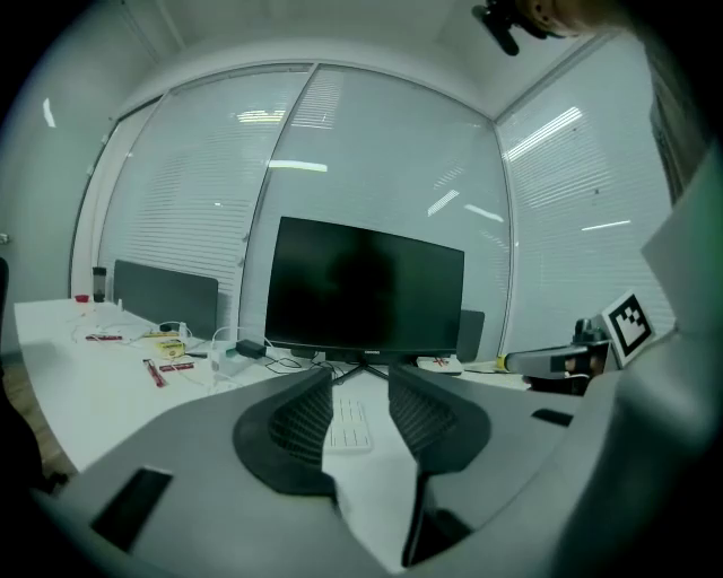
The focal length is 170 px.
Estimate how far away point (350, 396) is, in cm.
40.7
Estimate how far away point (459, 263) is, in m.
0.55
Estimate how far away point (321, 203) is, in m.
0.61
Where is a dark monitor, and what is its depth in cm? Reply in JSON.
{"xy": [368, 289], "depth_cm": 47.8}
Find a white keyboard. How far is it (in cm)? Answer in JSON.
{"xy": [347, 423], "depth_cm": 28.0}
